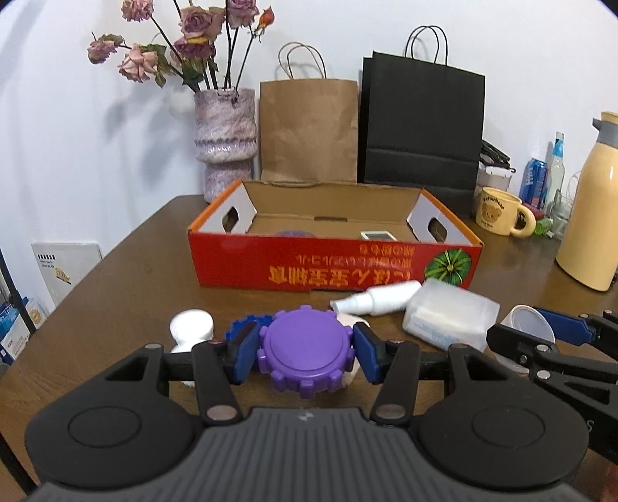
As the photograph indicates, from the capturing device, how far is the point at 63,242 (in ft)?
2.470

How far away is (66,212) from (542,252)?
1.316 metres

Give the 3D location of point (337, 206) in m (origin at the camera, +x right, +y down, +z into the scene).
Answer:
(0.053, -0.091, 0.505)

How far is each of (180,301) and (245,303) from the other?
7.6cm

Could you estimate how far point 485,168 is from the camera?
521mm

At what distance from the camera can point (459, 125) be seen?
487mm

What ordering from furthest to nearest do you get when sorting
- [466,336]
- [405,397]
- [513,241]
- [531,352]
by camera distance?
1. [513,241]
2. [466,336]
3. [531,352]
4. [405,397]

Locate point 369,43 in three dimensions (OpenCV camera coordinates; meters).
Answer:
(0.138, -0.480, 0.506)

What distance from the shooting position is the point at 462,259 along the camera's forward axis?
0.292 metres

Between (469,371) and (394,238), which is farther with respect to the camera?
(394,238)

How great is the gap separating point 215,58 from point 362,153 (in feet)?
1.338

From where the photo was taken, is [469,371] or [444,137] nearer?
[469,371]

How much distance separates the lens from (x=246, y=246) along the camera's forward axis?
0.293 meters

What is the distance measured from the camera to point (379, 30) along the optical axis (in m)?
0.487

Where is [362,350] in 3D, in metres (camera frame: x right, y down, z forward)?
(0.025, 0.043, 0.127)

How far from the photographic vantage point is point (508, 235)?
0.504 m

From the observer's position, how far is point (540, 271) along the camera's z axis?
37.7cm

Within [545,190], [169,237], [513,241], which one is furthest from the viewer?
[545,190]

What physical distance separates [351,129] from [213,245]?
1.332ft

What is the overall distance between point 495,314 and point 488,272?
0.180 meters

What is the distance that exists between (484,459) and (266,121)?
2.084 ft

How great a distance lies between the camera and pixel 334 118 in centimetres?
53.9
